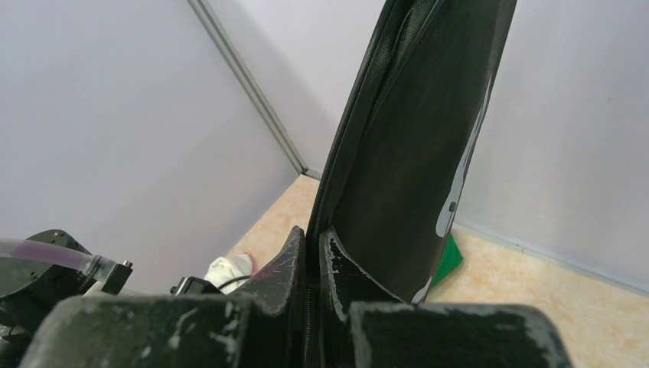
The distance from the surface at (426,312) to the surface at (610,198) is 0.558 m.
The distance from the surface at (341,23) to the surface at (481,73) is 0.453 m.
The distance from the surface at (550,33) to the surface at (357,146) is 0.363 m.
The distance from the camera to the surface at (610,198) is 0.444 m.
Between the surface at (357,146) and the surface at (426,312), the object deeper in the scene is the surface at (357,146).
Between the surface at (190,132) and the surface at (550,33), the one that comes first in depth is the surface at (550,33).
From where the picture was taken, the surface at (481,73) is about 0.152 m away.
